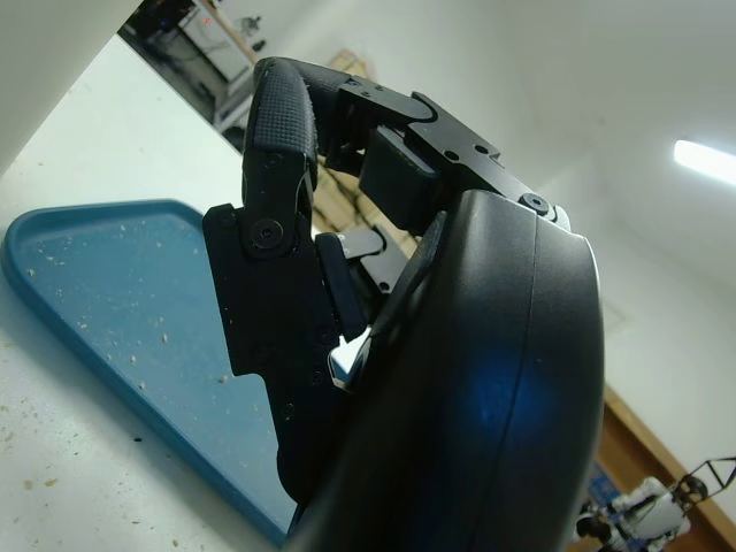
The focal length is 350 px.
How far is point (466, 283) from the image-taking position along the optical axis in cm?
6.3

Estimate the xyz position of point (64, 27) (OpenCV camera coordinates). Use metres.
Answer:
(-0.093, -0.078, 0.106)

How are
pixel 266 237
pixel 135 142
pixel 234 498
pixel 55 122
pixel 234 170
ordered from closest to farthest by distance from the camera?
pixel 266 237 < pixel 234 498 < pixel 55 122 < pixel 135 142 < pixel 234 170

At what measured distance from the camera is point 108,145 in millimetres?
261

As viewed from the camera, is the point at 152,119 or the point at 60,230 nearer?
the point at 60,230

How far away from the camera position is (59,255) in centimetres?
16.1

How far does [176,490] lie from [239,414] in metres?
0.053

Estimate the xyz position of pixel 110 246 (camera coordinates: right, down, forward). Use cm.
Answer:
(-13.8, -1.4, 19.3)

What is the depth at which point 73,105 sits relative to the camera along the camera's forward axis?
0.841 ft

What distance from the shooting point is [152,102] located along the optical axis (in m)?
0.392

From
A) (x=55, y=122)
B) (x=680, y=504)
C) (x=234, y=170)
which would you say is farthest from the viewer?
(x=680, y=504)

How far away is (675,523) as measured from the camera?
1368 millimetres

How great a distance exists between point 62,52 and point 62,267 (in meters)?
0.093

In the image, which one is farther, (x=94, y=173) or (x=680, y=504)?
(x=680, y=504)

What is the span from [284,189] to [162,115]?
0.408 metres

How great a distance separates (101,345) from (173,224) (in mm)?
127

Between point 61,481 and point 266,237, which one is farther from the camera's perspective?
point 61,481

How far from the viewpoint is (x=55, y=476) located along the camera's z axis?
0.110 meters

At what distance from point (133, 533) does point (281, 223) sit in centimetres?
12.5

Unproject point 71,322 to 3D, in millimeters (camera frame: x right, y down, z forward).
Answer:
(-121, 21, 145)

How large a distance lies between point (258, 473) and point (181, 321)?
0.093 metres

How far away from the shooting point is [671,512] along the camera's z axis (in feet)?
4.537

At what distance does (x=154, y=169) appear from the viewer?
29.5 centimetres
